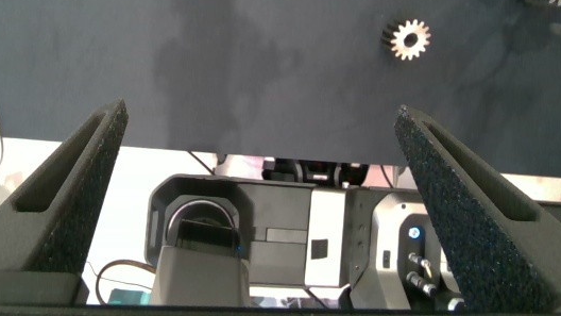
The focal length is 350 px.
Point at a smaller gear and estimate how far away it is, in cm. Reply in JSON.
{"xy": [406, 35], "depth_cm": 36.8}
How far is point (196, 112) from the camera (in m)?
0.409
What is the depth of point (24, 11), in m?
0.354
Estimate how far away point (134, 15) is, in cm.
36.1
